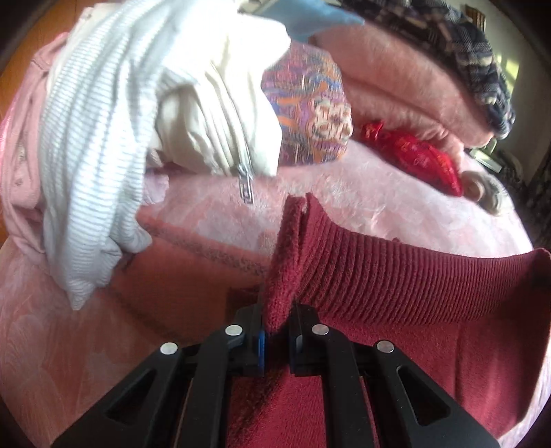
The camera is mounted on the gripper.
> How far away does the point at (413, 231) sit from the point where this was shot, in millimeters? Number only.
277
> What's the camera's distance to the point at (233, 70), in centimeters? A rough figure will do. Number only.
15
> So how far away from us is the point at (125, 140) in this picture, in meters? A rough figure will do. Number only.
0.13
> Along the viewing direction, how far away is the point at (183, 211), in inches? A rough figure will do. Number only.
11
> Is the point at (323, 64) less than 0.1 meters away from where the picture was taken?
nope
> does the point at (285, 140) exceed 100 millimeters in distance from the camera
yep
